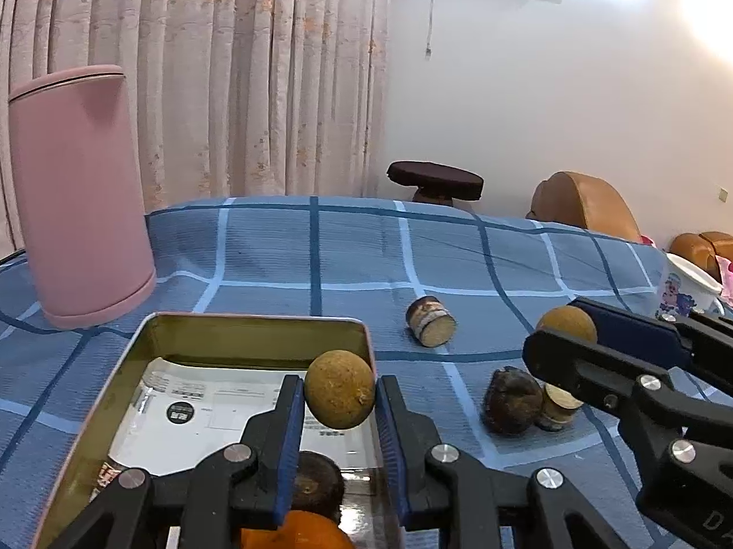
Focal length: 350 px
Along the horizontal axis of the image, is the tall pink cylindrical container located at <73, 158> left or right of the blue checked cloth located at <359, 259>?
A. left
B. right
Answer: A
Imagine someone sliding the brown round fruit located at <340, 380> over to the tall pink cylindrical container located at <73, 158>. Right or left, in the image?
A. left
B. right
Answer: A
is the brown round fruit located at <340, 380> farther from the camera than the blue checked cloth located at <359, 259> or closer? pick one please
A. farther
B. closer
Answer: B
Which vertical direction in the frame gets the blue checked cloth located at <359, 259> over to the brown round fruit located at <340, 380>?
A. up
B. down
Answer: B
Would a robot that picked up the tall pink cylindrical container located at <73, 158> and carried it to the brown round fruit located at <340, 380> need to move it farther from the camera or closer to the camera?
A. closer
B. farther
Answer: A
